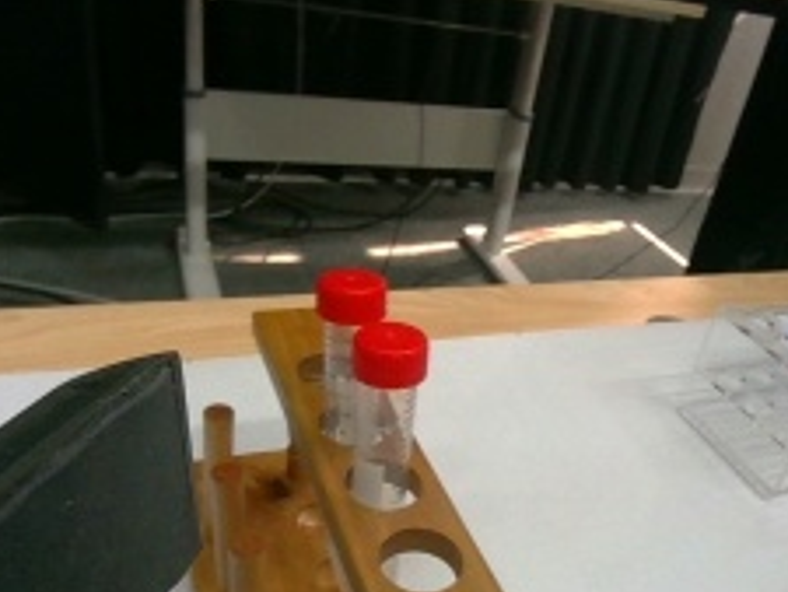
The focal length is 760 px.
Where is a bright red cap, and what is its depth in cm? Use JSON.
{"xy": [386, 341], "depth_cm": 20.5}
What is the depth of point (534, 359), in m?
0.47
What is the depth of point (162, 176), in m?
2.12
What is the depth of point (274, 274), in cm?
175.8
